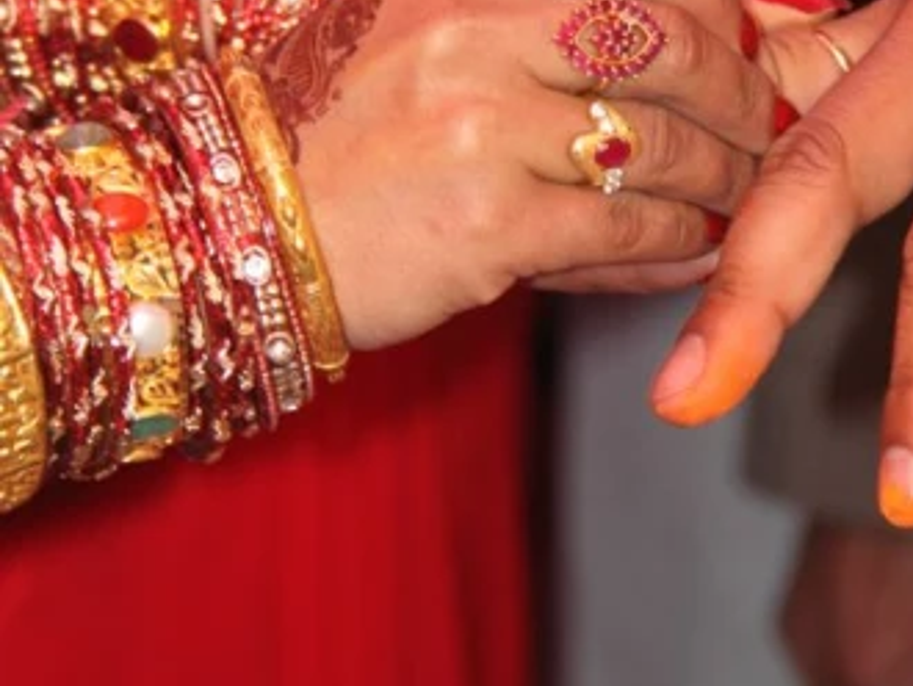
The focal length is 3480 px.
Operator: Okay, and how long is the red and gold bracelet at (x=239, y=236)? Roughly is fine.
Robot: 0.06 m
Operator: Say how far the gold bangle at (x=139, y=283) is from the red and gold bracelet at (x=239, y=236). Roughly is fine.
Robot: 0.02 m
